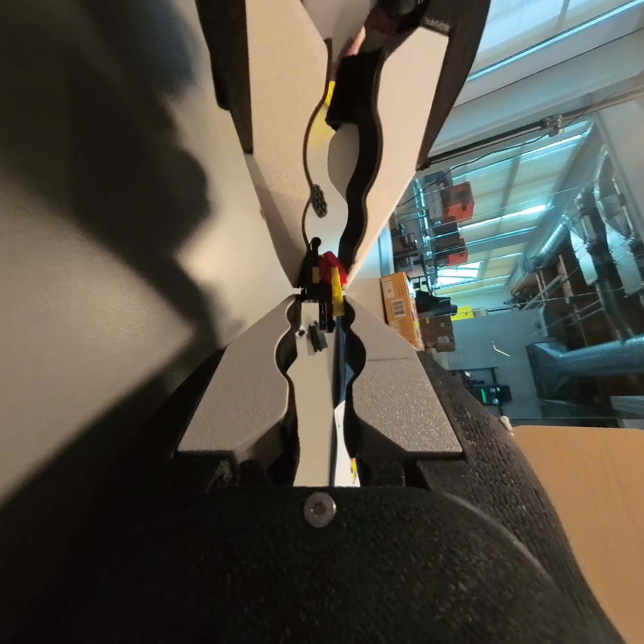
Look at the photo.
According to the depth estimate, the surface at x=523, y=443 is 16 inches from the camera.
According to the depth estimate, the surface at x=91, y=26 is 4 inches from the camera.
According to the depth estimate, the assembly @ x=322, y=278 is 5 inches from the camera.
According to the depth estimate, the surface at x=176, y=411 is 3 inches from the camera.
